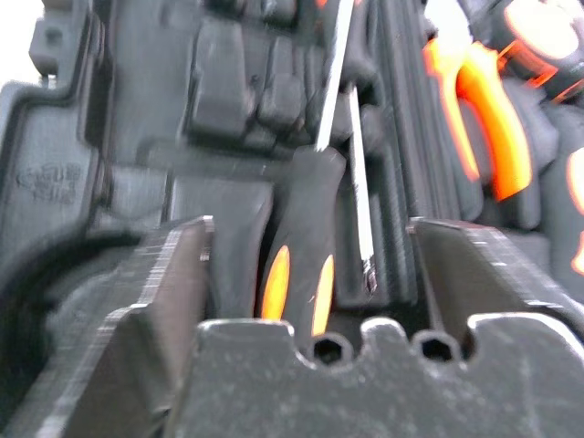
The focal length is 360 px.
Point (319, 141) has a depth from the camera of 143 millimetres.
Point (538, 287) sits 62 millimetres from the camera.
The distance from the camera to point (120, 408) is 61 millimetres.
